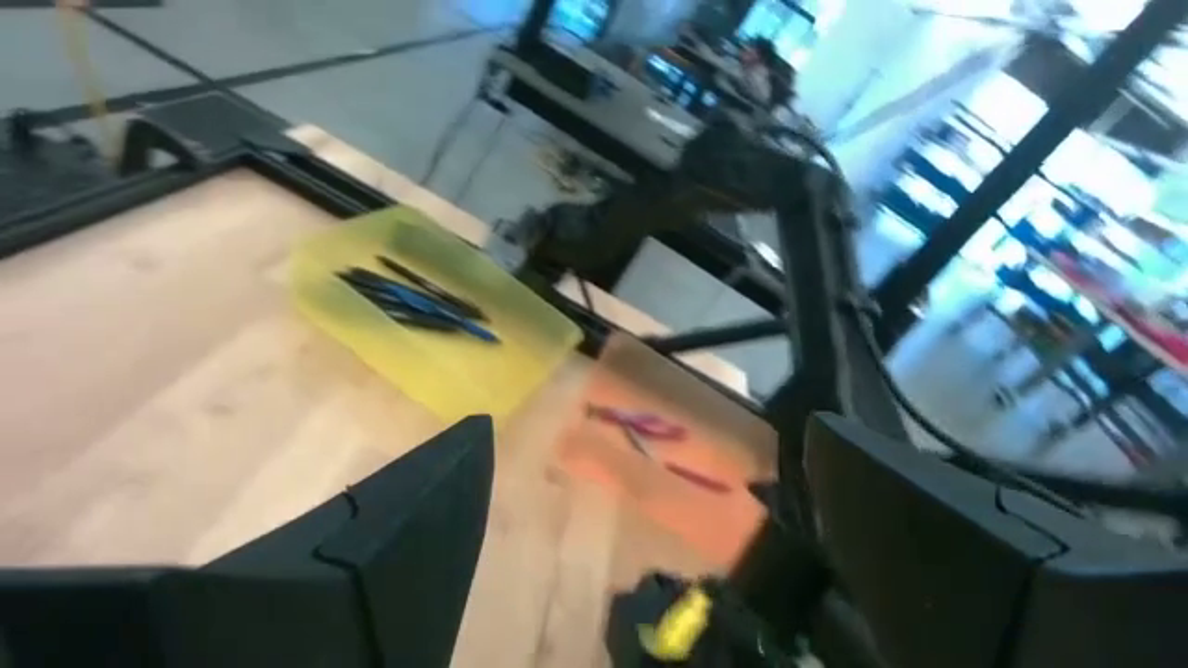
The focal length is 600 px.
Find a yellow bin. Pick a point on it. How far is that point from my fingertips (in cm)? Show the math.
Where the fingertips would meet: pixel (654, 444), depth ≈ 11.0 cm
Yellow bin: pixel (468, 377), depth ≈ 60.6 cm
Forward = object depth − fingertip depth = 60.6 − 11.0 = 49.6 cm
Right of the fingertips ≈ -14.1 cm
Down from the fingertips ≈ 1.9 cm
Distance = √(forward² + right² + down²) = √(49.6² + (-14.1)² + 1.9²) = 51.6 cm
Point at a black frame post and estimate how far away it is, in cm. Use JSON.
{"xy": [1083, 101], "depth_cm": 54.6}
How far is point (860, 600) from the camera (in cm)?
9.0
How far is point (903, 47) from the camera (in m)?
4.398
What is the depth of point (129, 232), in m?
0.534
